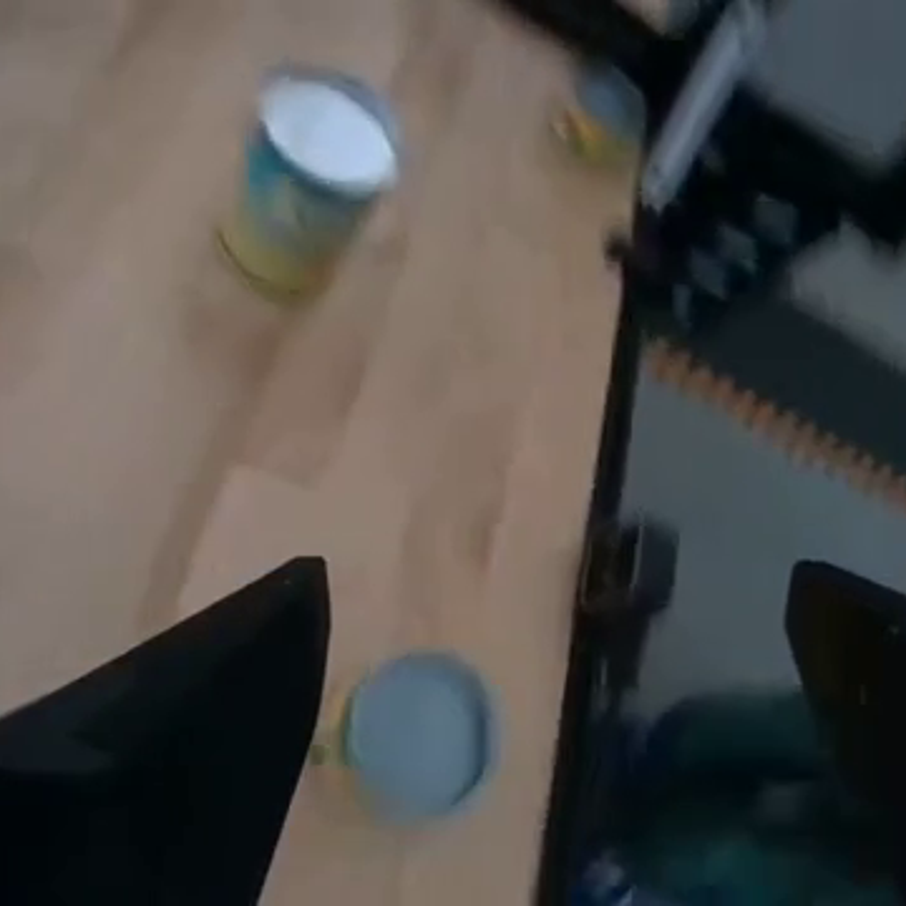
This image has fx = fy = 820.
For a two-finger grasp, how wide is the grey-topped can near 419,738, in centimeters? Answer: I'd estimate 7.5 cm.
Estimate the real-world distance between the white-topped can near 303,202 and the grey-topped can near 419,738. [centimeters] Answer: About 25.2 cm, straight-line.
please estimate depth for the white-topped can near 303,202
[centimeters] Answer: About 37.1 cm.
